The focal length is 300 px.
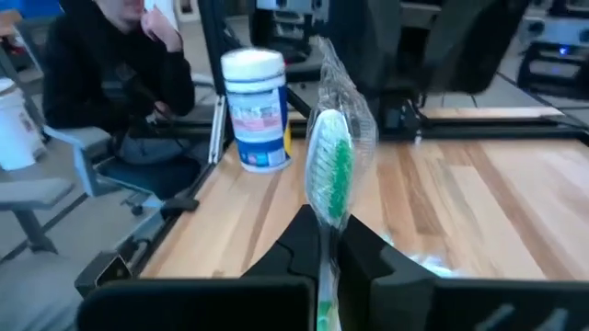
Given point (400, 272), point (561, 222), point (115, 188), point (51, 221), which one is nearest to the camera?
point (400, 272)

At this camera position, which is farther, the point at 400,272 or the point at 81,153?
the point at 81,153

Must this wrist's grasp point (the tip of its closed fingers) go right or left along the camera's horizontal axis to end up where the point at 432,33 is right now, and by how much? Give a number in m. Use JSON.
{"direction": "right", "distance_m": 0.034}

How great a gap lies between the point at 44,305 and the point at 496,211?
34.04 inches

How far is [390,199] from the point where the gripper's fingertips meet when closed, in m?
0.407

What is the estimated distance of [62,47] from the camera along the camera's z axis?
95.9cm

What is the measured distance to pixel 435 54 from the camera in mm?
93

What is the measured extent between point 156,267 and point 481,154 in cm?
60.7

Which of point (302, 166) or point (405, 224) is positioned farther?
point (302, 166)

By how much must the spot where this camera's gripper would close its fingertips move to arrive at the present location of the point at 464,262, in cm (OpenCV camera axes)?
(20.1, 10.0, 26.2)

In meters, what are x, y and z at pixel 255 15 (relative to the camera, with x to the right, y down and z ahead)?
(-0.024, -0.091, 0.177)

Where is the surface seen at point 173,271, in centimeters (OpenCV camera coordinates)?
(-16.1, 13.8, 39.3)

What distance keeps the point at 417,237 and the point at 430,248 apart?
23 mm

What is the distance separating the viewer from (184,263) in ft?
1.325

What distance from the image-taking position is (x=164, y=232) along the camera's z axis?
0.458m

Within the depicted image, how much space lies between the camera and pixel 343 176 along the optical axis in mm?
83

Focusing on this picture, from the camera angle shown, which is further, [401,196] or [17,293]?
[17,293]

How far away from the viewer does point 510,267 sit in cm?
36.1

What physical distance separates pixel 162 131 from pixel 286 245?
30.31 inches

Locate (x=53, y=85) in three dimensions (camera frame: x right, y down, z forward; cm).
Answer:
(-81.1, -27.8, 99.5)

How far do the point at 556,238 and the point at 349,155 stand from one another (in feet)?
1.525

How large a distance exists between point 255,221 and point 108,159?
1.168 metres

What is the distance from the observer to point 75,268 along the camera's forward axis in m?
0.681

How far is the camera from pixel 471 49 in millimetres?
135

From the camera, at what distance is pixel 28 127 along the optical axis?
8.407ft

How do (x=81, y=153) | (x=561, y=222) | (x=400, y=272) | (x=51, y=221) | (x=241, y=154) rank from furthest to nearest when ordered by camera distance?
(x=51, y=221), (x=81, y=153), (x=241, y=154), (x=561, y=222), (x=400, y=272)

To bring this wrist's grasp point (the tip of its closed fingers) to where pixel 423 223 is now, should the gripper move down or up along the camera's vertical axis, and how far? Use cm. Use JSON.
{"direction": "down", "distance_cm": 6.4}
